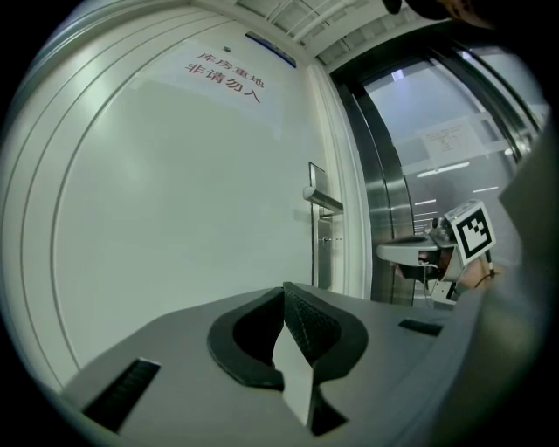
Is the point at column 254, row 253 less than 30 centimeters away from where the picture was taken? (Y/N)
Y

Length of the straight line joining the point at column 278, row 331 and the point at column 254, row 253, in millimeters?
I'd say 121 millimeters.

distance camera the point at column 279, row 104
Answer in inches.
Around 11.3 inches.

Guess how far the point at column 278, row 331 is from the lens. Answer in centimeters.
Depth: 9.0 centimeters.

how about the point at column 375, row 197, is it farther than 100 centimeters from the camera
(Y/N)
N

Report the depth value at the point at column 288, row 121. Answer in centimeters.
Its depth is about 29.8 centimeters.

